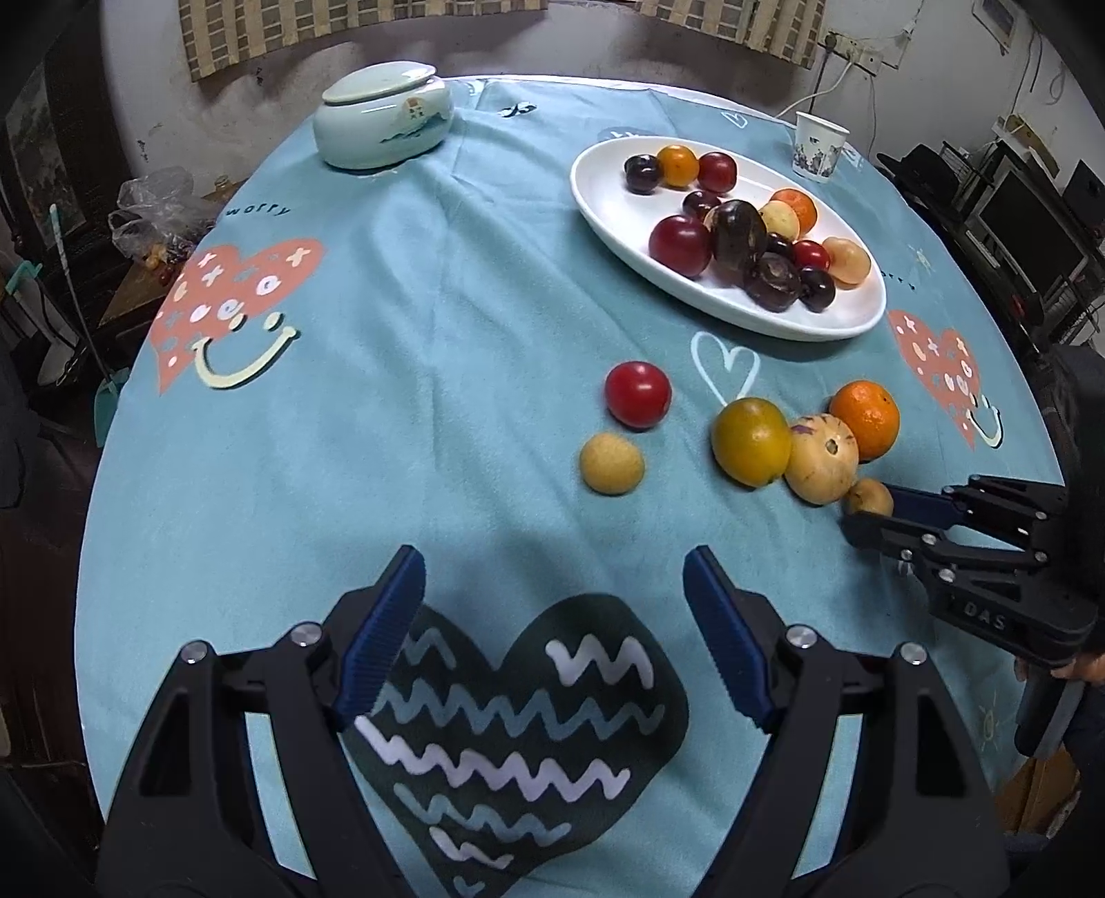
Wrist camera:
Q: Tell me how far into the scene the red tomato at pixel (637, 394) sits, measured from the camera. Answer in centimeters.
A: approx. 18.3 cm
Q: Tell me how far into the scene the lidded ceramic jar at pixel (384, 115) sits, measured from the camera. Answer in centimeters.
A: approx. 25.3 cm
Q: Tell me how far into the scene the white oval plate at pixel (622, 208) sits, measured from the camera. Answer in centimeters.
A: approx. 27.9 cm
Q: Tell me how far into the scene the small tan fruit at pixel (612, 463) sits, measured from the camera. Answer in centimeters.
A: approx. 16.9 cm
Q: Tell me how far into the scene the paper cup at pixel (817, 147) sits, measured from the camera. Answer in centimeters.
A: approx. 33.9 cm
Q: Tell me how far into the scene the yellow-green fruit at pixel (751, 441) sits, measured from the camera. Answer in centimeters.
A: approx. 16.9 cm
